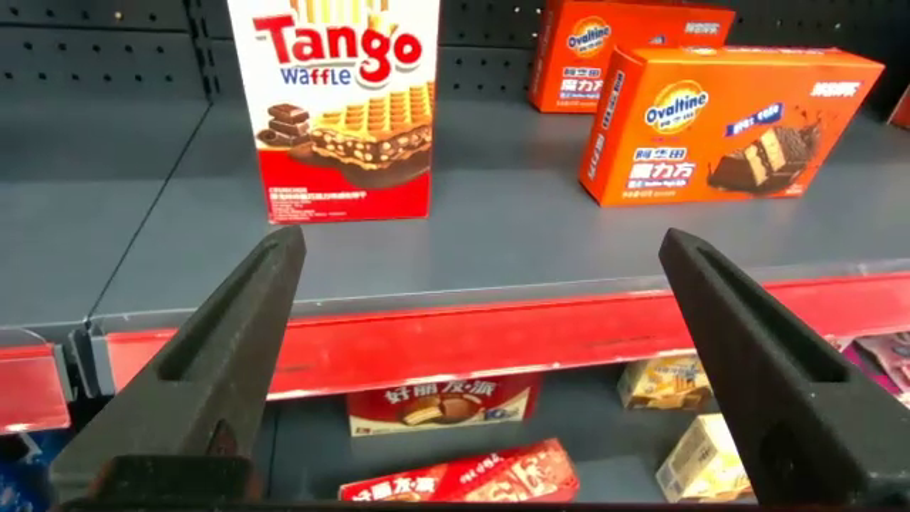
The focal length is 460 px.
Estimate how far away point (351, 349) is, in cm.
24.6
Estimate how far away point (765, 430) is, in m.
0.082
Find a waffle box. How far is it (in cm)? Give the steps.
Pixel: (341, 105)
Endpoints: (249, 112), (434, 112)
Apparent span = 434 − 249 = 185 px
Physical span ≈ 10.6 cm
Depth = focal length × physical span / apparent span = 460 × 10.6 / 185 = 26.4 cm
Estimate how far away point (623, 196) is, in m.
0.338
